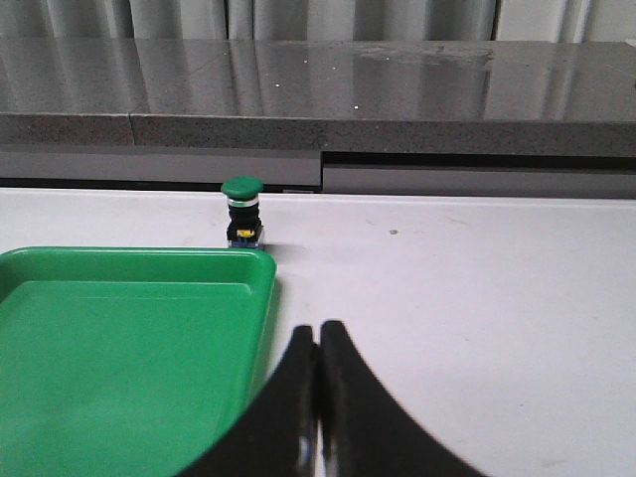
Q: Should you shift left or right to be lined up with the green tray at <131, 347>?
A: left
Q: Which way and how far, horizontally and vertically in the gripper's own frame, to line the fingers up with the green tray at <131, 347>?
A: left 0.141 metres and down 0.144 metres
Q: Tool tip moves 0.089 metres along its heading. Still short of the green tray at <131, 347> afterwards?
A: yep
